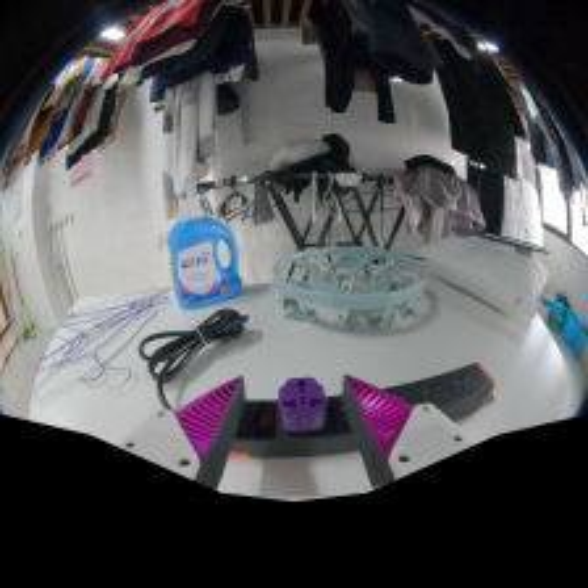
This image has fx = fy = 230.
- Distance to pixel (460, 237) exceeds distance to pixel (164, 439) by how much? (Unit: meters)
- 0.395m
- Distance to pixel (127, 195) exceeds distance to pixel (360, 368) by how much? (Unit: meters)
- 0.985m
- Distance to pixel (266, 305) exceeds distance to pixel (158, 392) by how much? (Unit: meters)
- 0.254m
